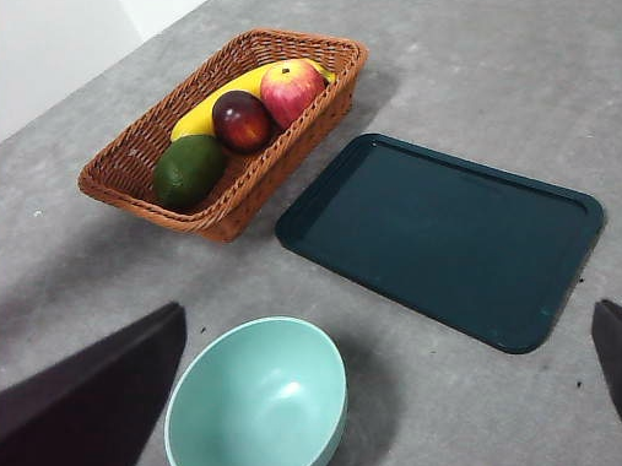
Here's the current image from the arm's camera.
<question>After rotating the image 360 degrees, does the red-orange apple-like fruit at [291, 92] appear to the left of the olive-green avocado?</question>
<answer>no</answer>
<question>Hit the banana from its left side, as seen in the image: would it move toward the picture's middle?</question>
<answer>yes</answer>
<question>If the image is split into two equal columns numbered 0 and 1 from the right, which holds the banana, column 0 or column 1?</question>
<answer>column 1</answer>
